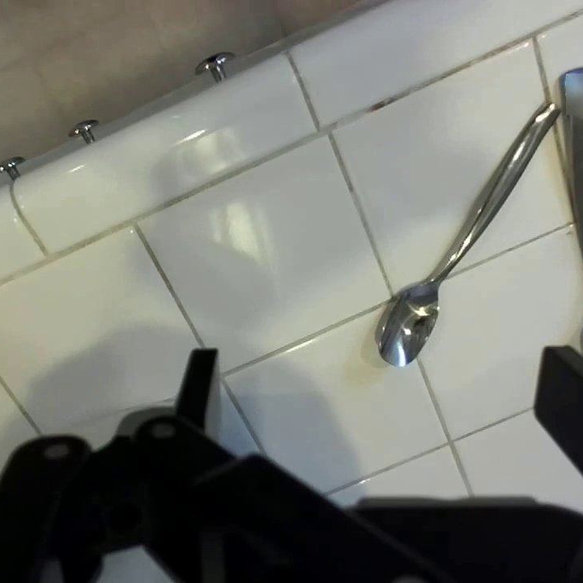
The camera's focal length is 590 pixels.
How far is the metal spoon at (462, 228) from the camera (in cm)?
32.6
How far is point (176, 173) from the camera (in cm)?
30.8
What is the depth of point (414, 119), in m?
0.309
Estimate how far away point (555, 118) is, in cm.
31.3
